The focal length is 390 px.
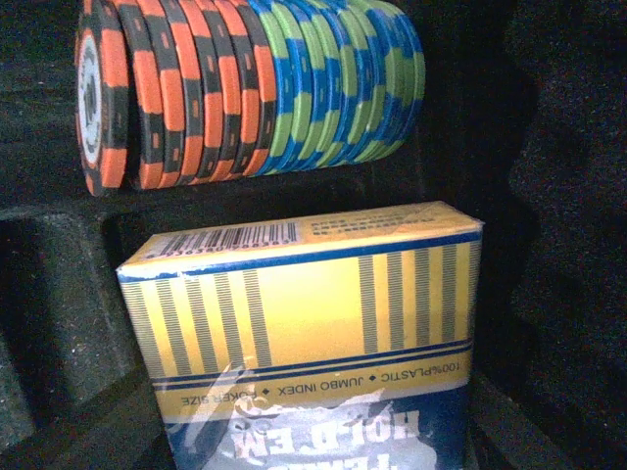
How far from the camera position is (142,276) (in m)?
0.06

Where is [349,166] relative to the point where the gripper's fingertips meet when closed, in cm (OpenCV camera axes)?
(0.8, -5.1, 0.4)

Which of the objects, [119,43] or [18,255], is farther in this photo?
[18,255]

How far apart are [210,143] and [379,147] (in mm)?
41

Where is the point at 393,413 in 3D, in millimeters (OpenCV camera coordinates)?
(15, 34, 72)

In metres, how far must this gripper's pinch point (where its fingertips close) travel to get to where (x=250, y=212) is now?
0.04

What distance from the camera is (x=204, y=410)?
0.06 metres

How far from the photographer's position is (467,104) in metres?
0.09

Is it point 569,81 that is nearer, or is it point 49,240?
point 569,81

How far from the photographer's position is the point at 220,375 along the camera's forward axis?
68 millimetres

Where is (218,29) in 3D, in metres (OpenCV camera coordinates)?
(-0.018, -0.039, 0.072)

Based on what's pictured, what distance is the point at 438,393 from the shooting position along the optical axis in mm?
71

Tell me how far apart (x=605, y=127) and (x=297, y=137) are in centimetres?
5.6

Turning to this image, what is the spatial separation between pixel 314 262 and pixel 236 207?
4.2cm

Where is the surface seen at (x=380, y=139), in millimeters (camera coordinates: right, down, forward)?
(16, -23, 92)

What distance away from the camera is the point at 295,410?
7.0 centimetres

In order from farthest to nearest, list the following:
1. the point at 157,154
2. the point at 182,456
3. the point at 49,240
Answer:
the point at 49,240, the point at 157,154, the point at 182,456

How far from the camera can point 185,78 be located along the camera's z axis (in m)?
0.07

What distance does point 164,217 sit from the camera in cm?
9.6

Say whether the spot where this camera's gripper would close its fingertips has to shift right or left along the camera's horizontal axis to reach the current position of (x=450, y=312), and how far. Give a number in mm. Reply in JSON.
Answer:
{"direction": "right", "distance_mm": 23}

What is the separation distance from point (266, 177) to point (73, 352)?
0.07m

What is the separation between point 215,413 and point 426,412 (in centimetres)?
3.6

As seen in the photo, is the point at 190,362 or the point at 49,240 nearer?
the point at 190,362

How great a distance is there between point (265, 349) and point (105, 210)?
0.185ft

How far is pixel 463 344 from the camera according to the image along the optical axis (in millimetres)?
70

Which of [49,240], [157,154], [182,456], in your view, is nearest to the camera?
[182,456]
